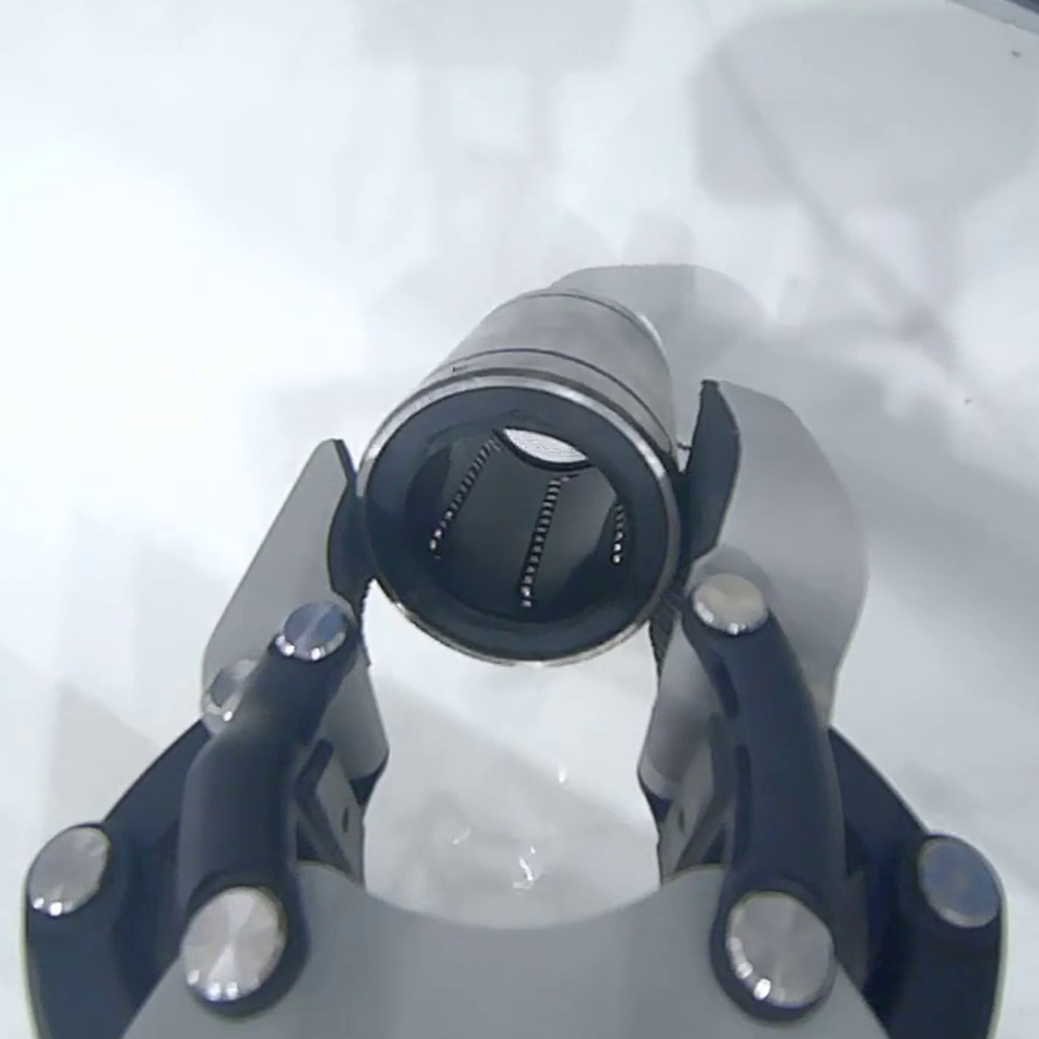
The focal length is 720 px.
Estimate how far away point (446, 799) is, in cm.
26.4
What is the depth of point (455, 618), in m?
0.112
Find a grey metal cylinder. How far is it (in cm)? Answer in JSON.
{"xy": [518, 492], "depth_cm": 13.1}
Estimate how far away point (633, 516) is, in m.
0.103
